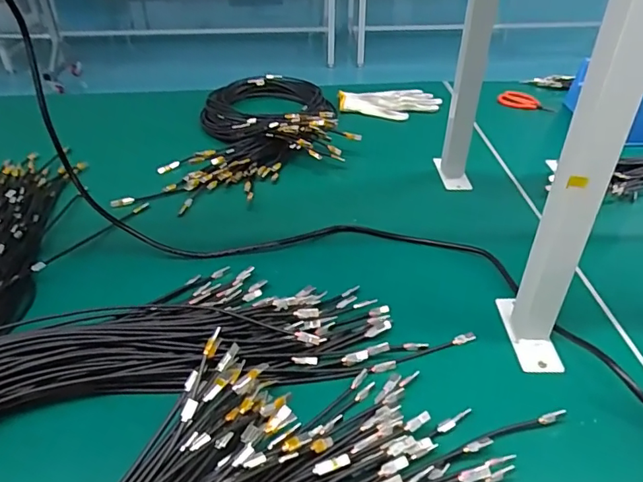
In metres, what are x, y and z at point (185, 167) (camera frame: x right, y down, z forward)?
(-0.217, -0.117, 0.795)

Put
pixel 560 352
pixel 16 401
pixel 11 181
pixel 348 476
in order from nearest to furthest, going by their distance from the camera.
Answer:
pixel 348 476 → pixel 16 401 → pixel 560 352 → pixel 11 181

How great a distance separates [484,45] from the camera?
0.656 metres

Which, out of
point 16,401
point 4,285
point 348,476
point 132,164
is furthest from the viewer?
point 132,164

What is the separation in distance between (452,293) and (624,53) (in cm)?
30.2

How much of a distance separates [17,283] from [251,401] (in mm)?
339

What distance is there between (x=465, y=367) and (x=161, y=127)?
2.821 feet

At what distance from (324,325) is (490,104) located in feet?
2.411

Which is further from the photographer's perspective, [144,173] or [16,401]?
[144,173]

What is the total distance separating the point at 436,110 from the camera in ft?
3.234

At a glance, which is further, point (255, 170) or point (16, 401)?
point (255, 170)

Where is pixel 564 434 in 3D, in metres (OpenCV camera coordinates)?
(0.201, 0.160, 0.415)

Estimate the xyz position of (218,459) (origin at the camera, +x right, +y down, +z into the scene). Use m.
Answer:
(-0.075, 0.160, 0.365)

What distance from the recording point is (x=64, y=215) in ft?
2.358

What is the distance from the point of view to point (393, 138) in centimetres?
88.5

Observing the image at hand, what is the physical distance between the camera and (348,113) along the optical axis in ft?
3.233

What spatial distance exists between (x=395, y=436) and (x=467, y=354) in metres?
0.129

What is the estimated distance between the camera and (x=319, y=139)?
2.716ft

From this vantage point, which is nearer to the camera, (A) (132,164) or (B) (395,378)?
(B) (395,378)

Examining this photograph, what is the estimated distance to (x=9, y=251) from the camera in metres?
0.602

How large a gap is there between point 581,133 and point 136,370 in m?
0.427

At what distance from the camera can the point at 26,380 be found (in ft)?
1.476

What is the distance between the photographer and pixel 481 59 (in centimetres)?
66.9
